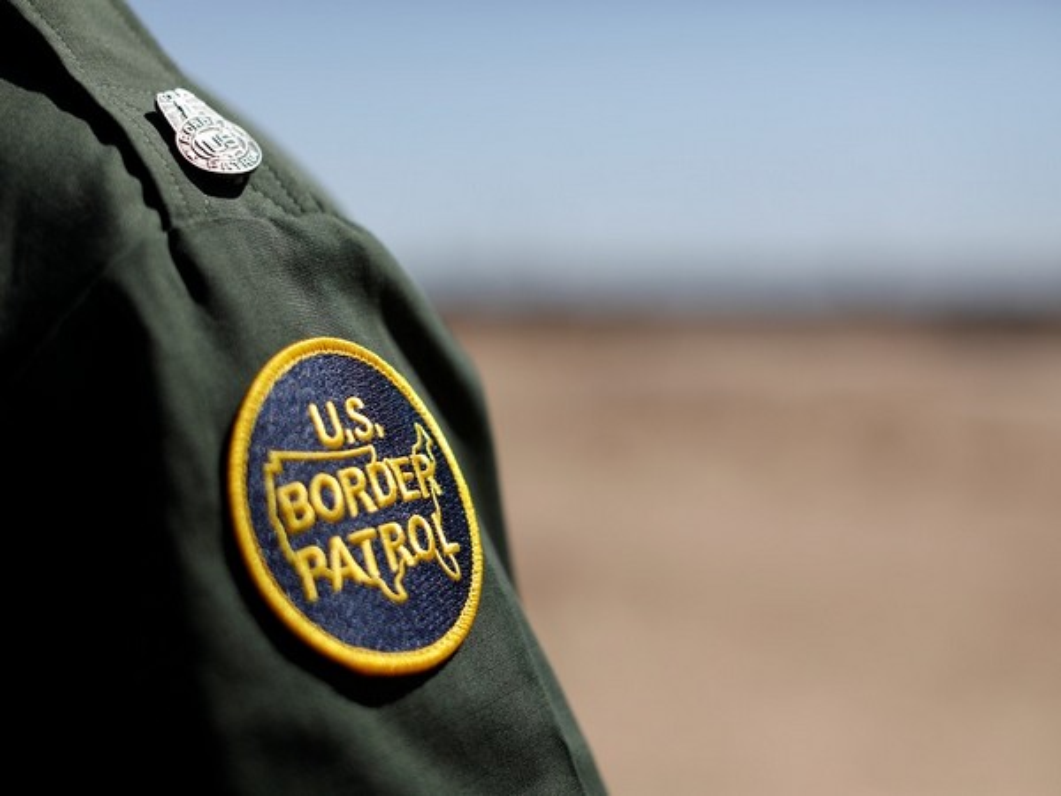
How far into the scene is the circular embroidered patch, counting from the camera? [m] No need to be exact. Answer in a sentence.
Along the camera's viewing axis, the circular embroidered patch is 0.61m out.
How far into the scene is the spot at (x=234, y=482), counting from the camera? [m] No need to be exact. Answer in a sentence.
Along the camera's viewing axis, the spot at (x=234, y=482) is 0.59m out.
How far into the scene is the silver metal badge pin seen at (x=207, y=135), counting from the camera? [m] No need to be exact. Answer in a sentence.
Along the camera's viewing axis, the silver metal badge pin seen at (x=207, y=135) is 0.65m out.
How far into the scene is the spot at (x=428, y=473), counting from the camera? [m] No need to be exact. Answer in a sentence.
Along the camera's viewing axis, the spot at (x=428, y=473) is 0.64m out.
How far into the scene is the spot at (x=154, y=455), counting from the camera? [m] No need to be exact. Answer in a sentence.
Along the camera's viewing axis, the spot at (x=154, y=455) is 0.58m out.
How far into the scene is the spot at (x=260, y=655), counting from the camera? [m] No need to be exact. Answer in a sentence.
Along the camera's viewing axis, the spot at (x=260, y=655) is 0.59m out.
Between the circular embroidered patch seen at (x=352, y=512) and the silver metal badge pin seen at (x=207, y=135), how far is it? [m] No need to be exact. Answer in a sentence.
distance from the silver metal badge pin seen at (x=207, y=135) to the circular embroidered patch seen at (x=352, y=512) is roughly 0.12m
